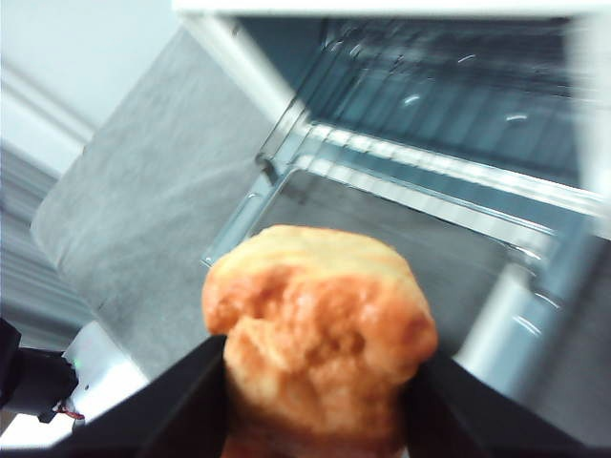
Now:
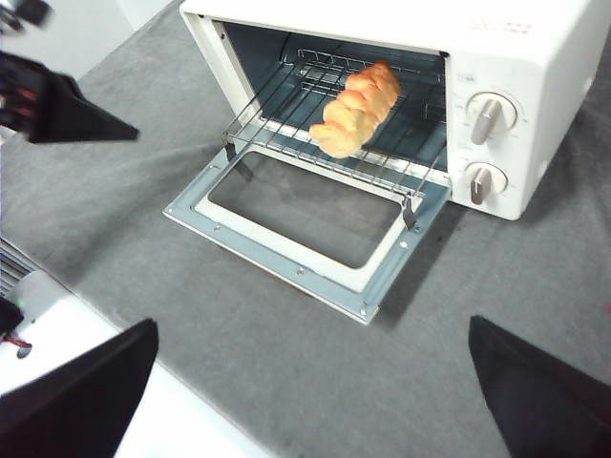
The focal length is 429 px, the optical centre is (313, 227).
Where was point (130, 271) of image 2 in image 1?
[177, 327]
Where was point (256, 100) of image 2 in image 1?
[297, 101]
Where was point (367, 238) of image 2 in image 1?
[462, 288]
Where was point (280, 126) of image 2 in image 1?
[330, 130]
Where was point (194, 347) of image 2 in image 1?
hidden
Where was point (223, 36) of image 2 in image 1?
[237, 30]
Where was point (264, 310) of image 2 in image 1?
hidden
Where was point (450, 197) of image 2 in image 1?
[596, 230]
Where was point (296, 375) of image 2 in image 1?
out of view
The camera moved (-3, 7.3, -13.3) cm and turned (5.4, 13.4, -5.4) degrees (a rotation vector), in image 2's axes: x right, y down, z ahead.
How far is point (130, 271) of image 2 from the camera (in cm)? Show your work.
In image 1: (177, 327)
Lens distortion: small
With the camera's turn undone = (177, 327) rotated by (-5.4, -13.4, 5.4) degrees = (37, 365)
Shift in y = 365 − 271 = 94 px
Pixels from centre = 365 − 227 = 138 px
Depth = (focal length × move down − pixels from centre × move ahead) ÷ shift = (429 × 7.3 − 138 × (-13.3)) ÷ 94 = (3131.7 − (-1835.4)) ÷ 94 = 4967.1 ÷ 94 = 52.8 cm
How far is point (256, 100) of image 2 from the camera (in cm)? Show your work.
In image 1: (297, 101)
Lens distortion: small
With the camera's turn undone = (297, 101) rotated by (-5.4, -13.4, 5.4) degrees = (206, 135)
Shift in x = 206 − 256 = -50 px
Pixels from centre = 206 − 313 = -107 px
Depth = (focal length × move right − pixels from centre × move ahead) ÷ shift = (429 × (-3) − (-107) × (-13.3)) ÷ (-50) = (-1287 − 1423.1) ÷ (-50) = -2710.1 ÷ (-50) = 54.2 cm
